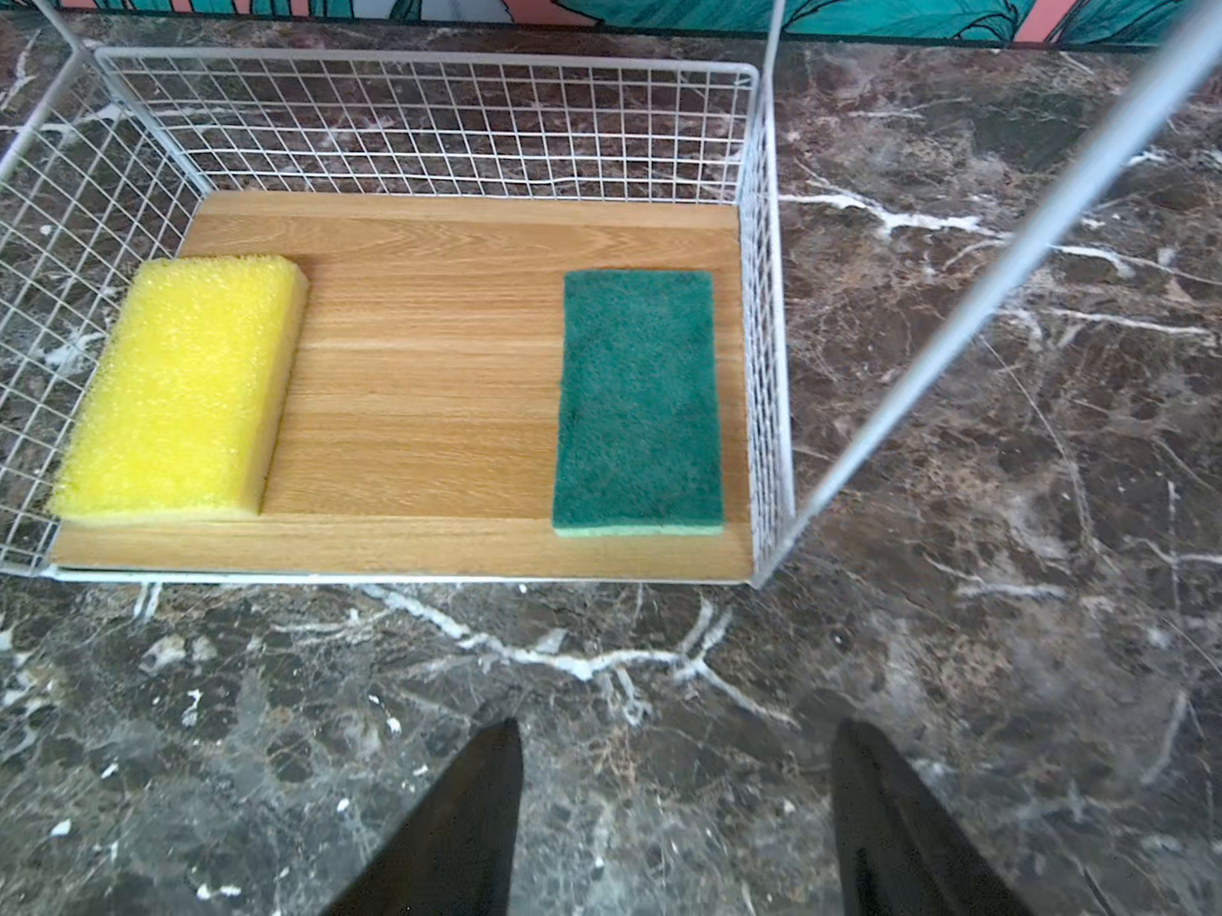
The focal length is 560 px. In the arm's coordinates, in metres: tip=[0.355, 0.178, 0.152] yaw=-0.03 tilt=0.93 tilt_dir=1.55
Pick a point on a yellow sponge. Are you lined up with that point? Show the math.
Yellow sponge: pixel (182, 387)
Where the gripper would land, going straight down: (673, 739)
Error right in the image ~ -0.213 m
Error up in the image ~ 0.123 m
Image right, in the arm's axes = (cos(yaw), sin(yaw)) = (cos(-0.03), sin(-0.03)) = (1.000, -0.030)
Image up, in the arm's axes = (-sin(yaw), cos(yaw)) = (0.030, 1.000)
Move = error right * image right + error up * image up = -0.213 * (1.000, -0.030) + 0.123 * (0.030, 1.000) = (-0.209, 0.129) m
Target = tip + move = (0.355, 0.178) + (-0.209, 0.129) = (0.146, 0.307) m
Length of the move = sqrt((-0.209)**2 + 0.129**2) = 0.246 m
Lined up (within 0.02 m)? 0.246 >= 0.02, so no
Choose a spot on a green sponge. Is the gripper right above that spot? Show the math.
Green sponge: pixel (640, 400)
Where the gripper would land, going straight down: (673, 739)
Error right in the image ~ -0.016 m
Error up in the image ~ 0.121 m
Image right, in the arm's axes = (cos(yaw), sin(yaw)) = (cos(-0.03), sin(-0.03)) = (1.000, -0.030)
Image up, in the arm's axes = (-sin(yaw), cos(yaw)) = (0.030, 1.000)
Move = error right * image right + error up * image up = -0.016 * (1.000, -0.030) + 0.121 * (0.030, 1.000) = (-0.012, 0.121) m
Target = tip + move = (0.355, 0.178) + (-0.012, 0.121) = (0.343, 0.299) m
Length of the move = sqrt((-0.012)**2 + 0.121**2) = 0.122 m
Lined up (within 0.02 m)? 0.122 >= 0.02, so no
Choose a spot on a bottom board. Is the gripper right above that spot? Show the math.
Bottom board: pixel (431, 332)
Where the gripper would land, going straight down: (673, 739)
Error right in the image ~ -0.121 m
Error up in the image ~ 0.164 m
Image right, in the arm's axes = (cos(yaw), sin(yaw)) = (cos(-0.03), sin(-0.03)) = (1.000, -0.030)
Image up, in the arm's axes = (-sin(yaw), cos(yaw)) = (0.030, 1.000)
Move = error right * image right + error up * image up = -0.121 * (1.000, -0.030) + 0.164 * (0.030, 1.000) = (-0.116, 0.168) m
Target = tip + move = (0.355, 0.178) + (-0.116, 0.168) = (0.239, 0.346) m
Length of the move = sqrt((-0.116)**2 + 0.168**2) = 0.204 m
Lined up (within 0.02 m)? 0.204 >= 0.02, so no
